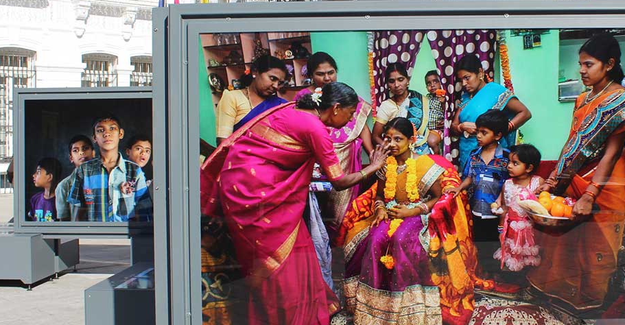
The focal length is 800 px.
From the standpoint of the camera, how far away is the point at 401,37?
12.0 feet

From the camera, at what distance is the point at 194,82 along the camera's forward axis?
375cm

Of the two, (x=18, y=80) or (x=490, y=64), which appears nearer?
(x=490, y=64)

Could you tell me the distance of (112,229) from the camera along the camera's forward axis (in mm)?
9546

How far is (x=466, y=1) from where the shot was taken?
3627 mm

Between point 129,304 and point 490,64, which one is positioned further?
point 129,304

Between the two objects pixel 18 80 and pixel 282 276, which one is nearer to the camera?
pixel 282 276

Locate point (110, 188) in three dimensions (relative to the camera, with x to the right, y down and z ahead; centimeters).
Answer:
(-236, 31, 961)

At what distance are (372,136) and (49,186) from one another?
7002mm

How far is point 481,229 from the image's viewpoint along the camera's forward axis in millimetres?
3658

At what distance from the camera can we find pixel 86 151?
9626 mm

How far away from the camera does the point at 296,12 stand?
3654 mm

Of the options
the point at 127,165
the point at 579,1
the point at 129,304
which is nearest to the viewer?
the point at 579,1

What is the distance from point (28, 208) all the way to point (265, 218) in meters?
6.91

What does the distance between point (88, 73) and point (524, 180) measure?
70.6ft

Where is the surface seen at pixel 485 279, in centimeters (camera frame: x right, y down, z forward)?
(80, 54, 366)

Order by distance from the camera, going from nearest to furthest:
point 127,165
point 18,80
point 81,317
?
point 81,317, point 127,165, point 18,80

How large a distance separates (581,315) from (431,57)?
4.54 ft

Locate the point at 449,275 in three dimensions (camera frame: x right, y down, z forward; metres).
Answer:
(0.63, 0.53, 3.68)

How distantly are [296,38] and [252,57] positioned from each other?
0.73 ft

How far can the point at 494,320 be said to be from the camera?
3671mm

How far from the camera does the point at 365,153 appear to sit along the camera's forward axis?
12.1ft

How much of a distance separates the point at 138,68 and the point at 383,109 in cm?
2159
